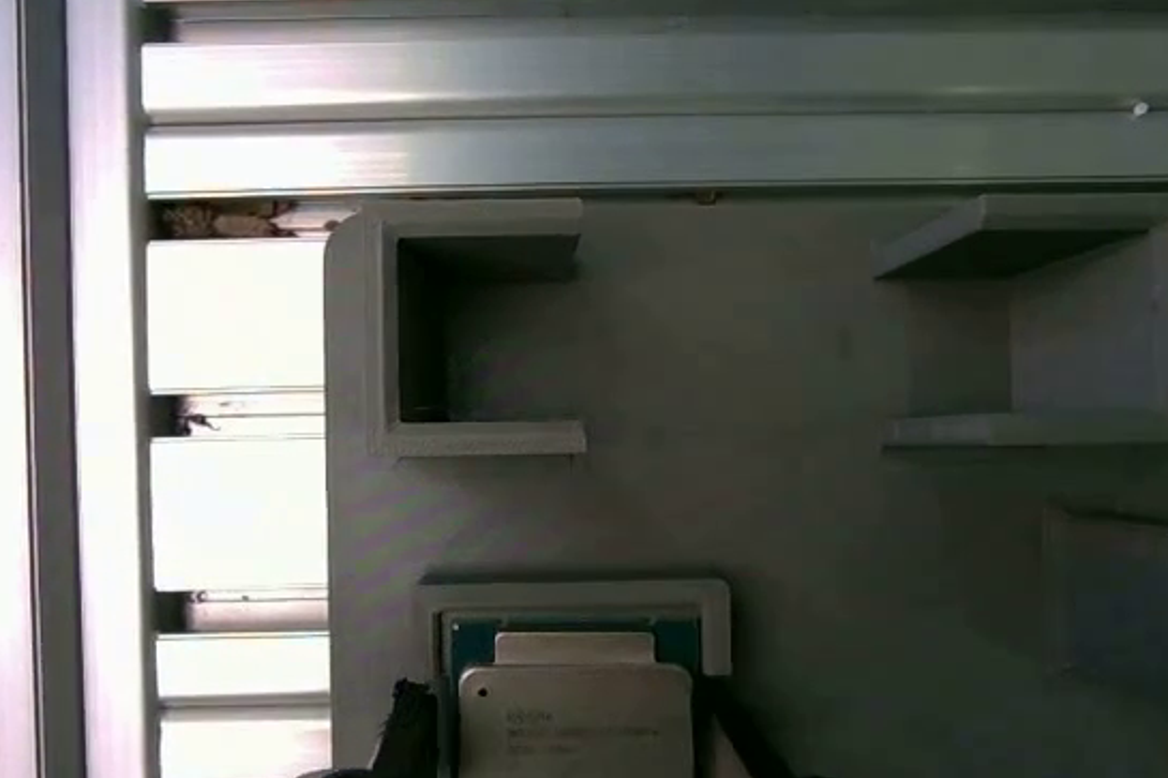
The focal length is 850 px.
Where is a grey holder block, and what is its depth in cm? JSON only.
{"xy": [1049, 305], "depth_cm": 15.4}
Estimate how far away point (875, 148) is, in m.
0.172
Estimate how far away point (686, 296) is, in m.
0.165
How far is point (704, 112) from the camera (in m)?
0.172
